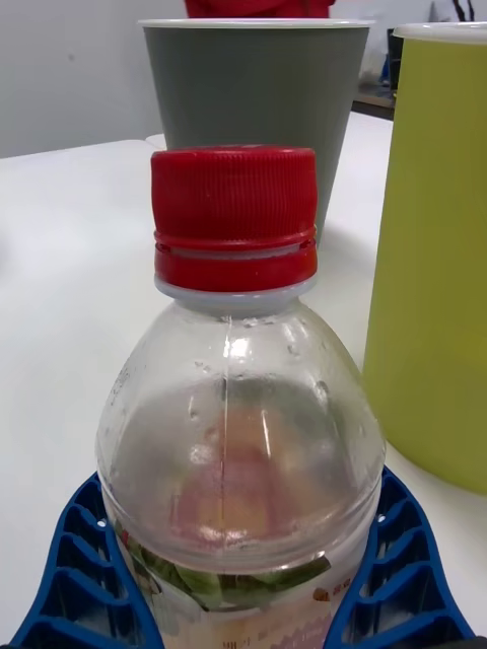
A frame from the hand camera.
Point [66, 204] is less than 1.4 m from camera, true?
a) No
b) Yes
b
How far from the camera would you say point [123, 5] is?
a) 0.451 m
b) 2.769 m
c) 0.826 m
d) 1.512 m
d
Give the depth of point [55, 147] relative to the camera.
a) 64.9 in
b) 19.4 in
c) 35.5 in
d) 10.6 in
a
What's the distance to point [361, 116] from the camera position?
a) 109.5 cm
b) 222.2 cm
a
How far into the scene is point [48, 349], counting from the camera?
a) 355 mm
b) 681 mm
a
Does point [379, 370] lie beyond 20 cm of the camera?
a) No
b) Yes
b
